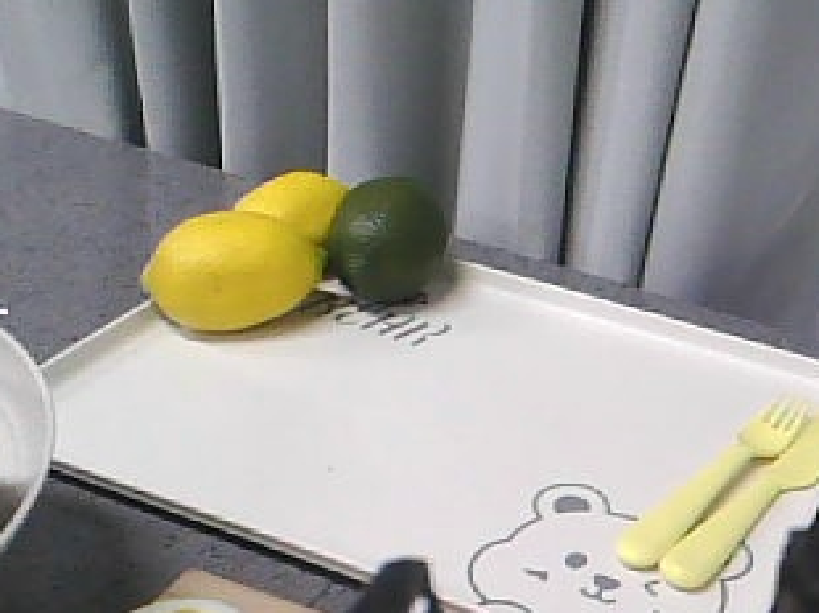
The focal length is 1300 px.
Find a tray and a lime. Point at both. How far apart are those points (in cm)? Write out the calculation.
Tray: at (482, 429), depth ~ 64.2 cm
Lime: at (387, 239), depth ~ 70.7 cm
Difference across the image ~ 11.2 cm
Depth difference = 70.7 - 64.2 = 6.5 cm
Distance = sqrt(difference across the image**2 + depth difference**2) = sqrt(11.2**2 + 6.5**2) = 12.9 cm
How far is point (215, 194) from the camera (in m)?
0.855
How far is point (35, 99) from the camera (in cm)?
93.7
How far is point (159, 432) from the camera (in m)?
0.618
